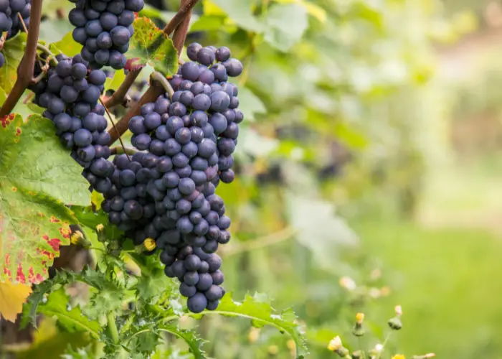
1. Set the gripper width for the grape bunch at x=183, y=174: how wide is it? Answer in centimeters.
8.2 centimeters
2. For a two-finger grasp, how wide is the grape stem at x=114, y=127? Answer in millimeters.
2 millimeters
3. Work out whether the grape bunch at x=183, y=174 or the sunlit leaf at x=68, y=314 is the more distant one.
The sunlit leaf
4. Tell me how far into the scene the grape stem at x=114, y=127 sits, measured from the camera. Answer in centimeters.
64.5 centimeters
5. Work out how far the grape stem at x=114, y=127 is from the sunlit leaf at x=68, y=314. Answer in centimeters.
16.1 centimeters
